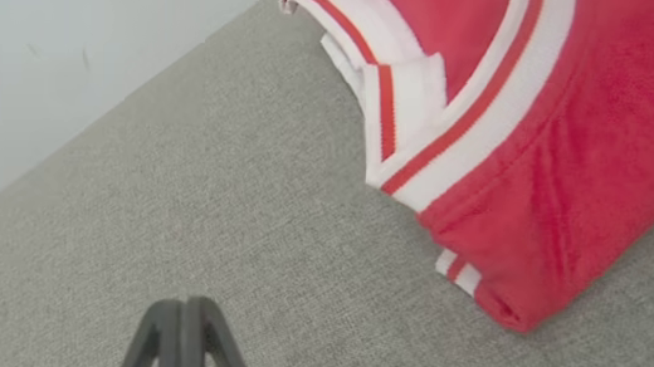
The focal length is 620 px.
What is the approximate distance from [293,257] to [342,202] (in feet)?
0.086

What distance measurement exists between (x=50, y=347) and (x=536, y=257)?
0.181 metres

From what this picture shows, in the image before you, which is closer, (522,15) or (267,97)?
(522,15)

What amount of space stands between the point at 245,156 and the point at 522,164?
0.462ft

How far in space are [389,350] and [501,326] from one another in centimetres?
3.0

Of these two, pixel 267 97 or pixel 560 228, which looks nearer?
pixel 560 228

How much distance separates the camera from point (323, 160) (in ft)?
0.802

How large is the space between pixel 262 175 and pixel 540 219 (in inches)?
4.97

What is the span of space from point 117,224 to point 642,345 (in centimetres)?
20.8

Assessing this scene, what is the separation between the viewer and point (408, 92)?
0.172 m

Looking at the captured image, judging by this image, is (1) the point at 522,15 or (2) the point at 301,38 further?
(2) the point at 301,38

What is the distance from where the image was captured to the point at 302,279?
0.677ft

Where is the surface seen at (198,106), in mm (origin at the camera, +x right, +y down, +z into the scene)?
(-67, -40, 322)

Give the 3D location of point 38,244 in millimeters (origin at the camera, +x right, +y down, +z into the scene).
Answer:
(-142, 29, 287)

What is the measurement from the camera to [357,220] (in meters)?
0.215

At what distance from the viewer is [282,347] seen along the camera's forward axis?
0.627ft

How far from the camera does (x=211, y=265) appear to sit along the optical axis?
229mm

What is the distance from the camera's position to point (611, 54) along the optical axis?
156mm

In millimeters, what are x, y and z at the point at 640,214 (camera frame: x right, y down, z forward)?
(71, 8, 157)

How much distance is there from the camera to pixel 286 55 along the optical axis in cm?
32.0

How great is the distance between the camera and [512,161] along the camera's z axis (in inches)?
6.06
